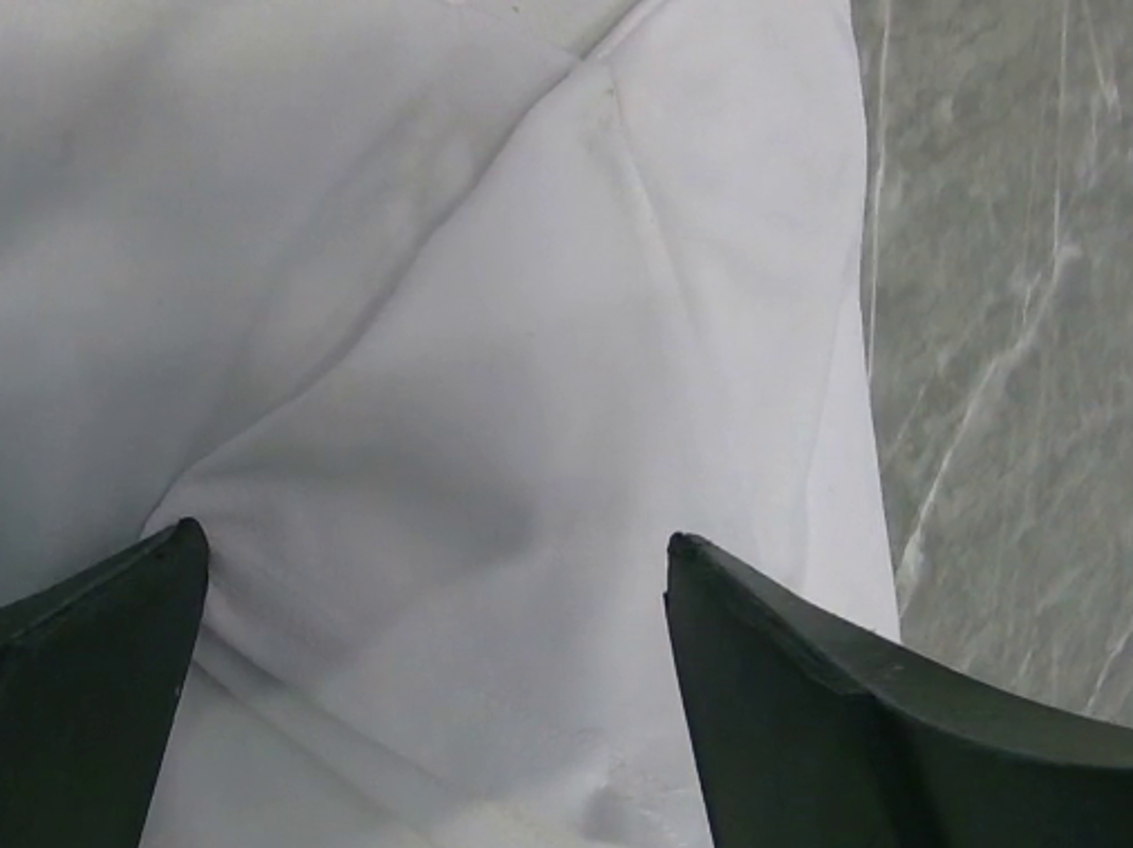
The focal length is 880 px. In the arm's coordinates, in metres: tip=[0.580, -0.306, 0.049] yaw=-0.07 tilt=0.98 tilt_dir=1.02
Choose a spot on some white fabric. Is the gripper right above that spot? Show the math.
White fabric: at (247, 236)
Where the gripper would land: (356, 527)
Error right in the picture ≈ -0.023 m
Error up in the picture ≈ 0.055 m
Picture right, in the arm's axes = (cos(yaw), sin(yaw)) = (cos(-0.07), sin(-0.07)) = (0.998, -0.070)
Picture up, in the arm's axes = (-sin(yaw), cos(yaw)) = (0.070, 0.998)
Move = error right * picture right + error up * picture up = -0.023 * (0.998, -0.070) + 0.055 * (0.070, 0.998) = (-0.019, 0.057) m
New position = tip + move = (0.580, -0.306) + (-0.019, 0.057) = (0.561, -0.249) m
Length of the move = sqrt((-0.019)^2 + 0.057^2) = 0.060 m
Lined up (within 0.02 m)? 0.060 >= 0.02, so no
